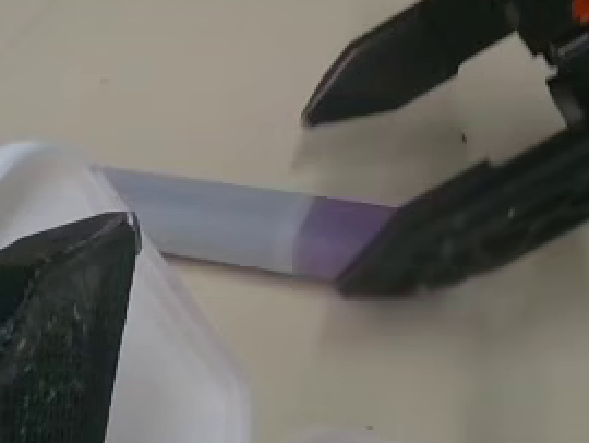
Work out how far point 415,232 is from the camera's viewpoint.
21.3 centimeters
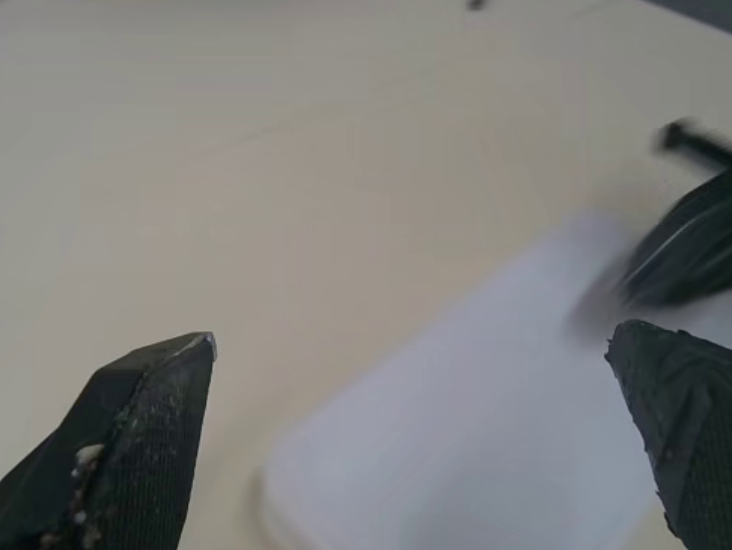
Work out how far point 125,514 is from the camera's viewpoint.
6.5 centimeters
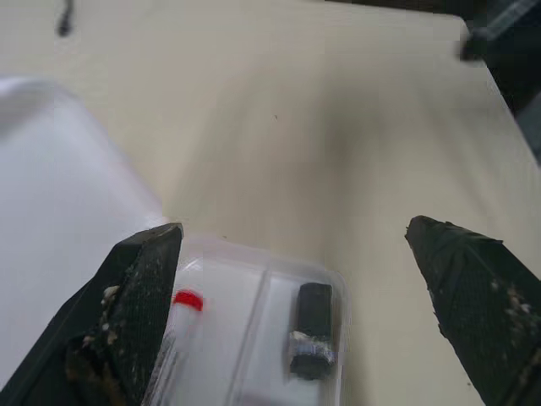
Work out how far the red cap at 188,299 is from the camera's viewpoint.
15.8 centimeters
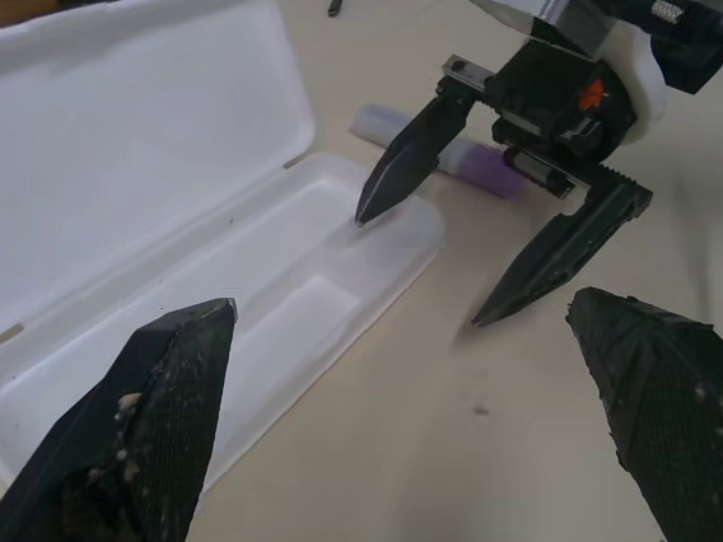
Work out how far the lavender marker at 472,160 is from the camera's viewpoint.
28.8 centimeters
